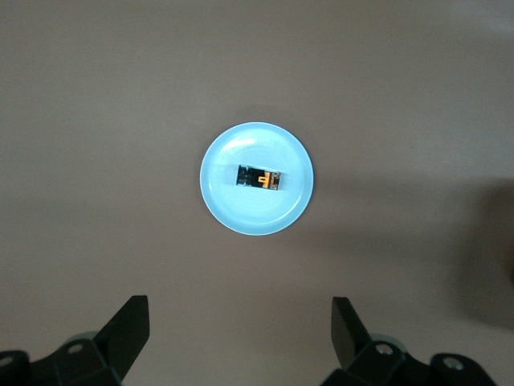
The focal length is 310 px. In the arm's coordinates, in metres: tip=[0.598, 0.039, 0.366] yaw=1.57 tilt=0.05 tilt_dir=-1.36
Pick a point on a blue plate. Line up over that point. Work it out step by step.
Blue plate: pixel (252, 211)
Spot straight below the gripper: (265, 211)
Offset right in the image ≈ -0.022 m
Offset up in the image ≈ 0.000 m
Image right, in the arm's axes = (cos(yaw), sin(yaw)) = (cos(1.57), sin(1.57)) = (0.001, 1.000)
Image up, in the arm's axes = (-sin(yaw), cos(yaw)) = (-1.000, 0.001)
Move = offset right · image right + offset up · image up = -0.022 · (0.001, 1.000) + 0.000 · (-1.000, 0.001) = (0.000, -0.022) m
New position = tip + move = (0.598, 0.039) + (0.000, -0.022) = (0.598, 0.017) m
Distance to move = √(0.000² + (-0.022)²) = 0.022 m
Lined up before moving (within 0.02 m)? 0.022 ≥ 0.02, so no
